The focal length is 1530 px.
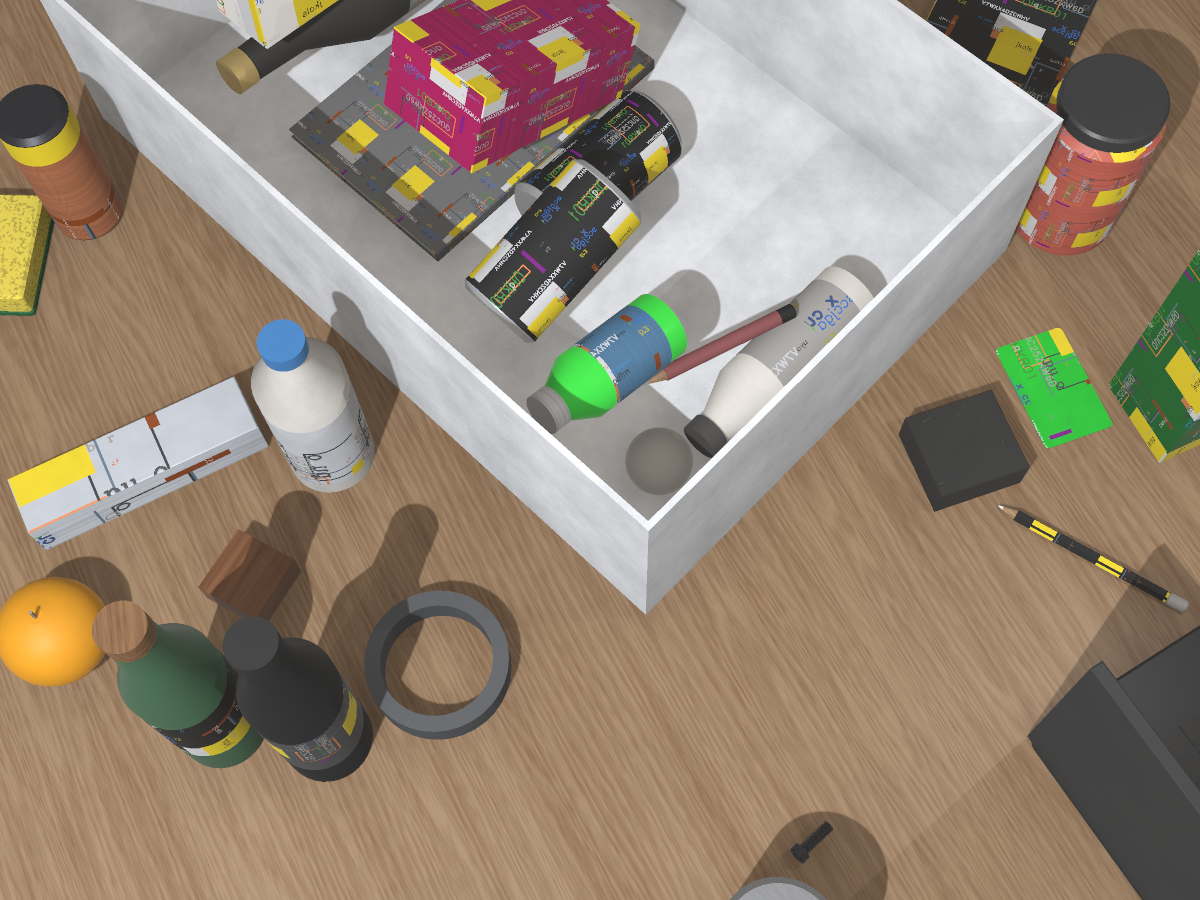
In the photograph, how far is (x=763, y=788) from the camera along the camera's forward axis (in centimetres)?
101.6

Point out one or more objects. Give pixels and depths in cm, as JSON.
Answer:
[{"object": "pencil", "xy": [1097, 559], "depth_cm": 106.5}, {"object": "bottle", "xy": [609, 364], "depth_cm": 102.0}]

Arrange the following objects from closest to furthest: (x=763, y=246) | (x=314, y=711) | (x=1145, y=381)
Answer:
(x=314, y=711) < (x=1145, y=381) < (x=763, y=246)

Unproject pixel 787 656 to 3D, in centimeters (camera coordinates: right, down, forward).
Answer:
(12.8, 14.1, 105.1)

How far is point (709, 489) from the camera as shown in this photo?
0.955 m

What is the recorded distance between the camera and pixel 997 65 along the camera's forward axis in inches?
48.32

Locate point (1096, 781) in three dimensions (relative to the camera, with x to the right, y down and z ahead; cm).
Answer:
(29.9, 20.0, 92.5)

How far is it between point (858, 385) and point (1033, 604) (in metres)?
0.194

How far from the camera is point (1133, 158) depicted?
3.436 ft

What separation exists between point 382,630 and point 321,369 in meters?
0.186

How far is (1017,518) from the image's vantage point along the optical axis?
1.079 m

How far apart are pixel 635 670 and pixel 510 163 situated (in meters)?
0.412

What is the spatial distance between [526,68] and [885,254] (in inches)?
12.37

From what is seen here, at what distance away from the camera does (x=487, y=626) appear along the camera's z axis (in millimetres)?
1038

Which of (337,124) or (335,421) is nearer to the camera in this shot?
(335,421)

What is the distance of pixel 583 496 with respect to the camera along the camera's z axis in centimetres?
96.2

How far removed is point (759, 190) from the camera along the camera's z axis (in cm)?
119.3

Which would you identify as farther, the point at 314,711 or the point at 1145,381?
the point at 1145,381
